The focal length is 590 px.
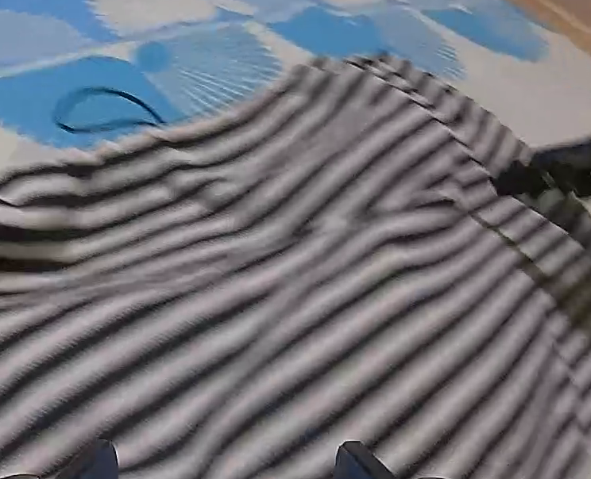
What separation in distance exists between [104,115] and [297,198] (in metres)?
0.172

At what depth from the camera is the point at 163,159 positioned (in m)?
0.292

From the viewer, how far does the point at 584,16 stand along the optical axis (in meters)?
1.191

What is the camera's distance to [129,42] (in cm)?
46.9

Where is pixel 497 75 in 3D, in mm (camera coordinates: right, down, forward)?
(247, -202, 669)

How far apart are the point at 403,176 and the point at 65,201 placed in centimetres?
17.4

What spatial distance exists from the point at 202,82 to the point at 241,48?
82mm

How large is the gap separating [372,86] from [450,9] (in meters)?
0.553

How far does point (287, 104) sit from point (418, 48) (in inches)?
14.36

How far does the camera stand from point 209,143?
1.016 feet

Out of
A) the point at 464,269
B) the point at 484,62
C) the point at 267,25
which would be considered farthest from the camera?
the point at 484,62

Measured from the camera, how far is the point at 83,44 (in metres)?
0.446

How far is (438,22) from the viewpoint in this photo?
0.740 m

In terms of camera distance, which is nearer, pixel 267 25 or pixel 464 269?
pixel 464 269

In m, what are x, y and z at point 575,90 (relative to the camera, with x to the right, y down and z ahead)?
(0.401, -0.220, 0.756)

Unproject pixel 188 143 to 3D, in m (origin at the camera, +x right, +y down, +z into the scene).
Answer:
(-0.056, -0.051, 0.305)

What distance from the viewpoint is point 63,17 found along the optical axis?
474 mm

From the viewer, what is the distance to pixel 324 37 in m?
0.579

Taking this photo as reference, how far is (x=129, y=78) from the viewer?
426 millimetres

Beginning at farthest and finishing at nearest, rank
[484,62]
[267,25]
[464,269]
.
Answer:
[484,62]
[267,25]
[464,269]

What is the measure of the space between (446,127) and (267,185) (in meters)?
0.128
